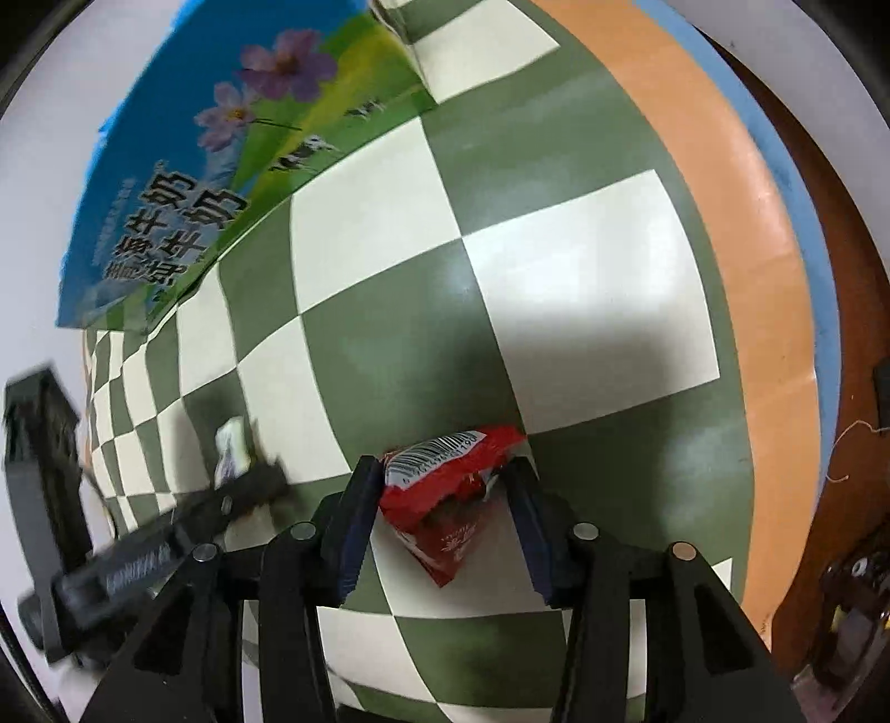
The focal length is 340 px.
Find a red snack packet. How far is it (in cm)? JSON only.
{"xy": [434, 500], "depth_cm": 9.3}
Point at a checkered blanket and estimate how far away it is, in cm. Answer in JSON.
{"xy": [511, 260], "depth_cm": 10.9}
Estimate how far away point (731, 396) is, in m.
0.09
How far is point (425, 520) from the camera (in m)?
0.10
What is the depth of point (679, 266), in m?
0.09
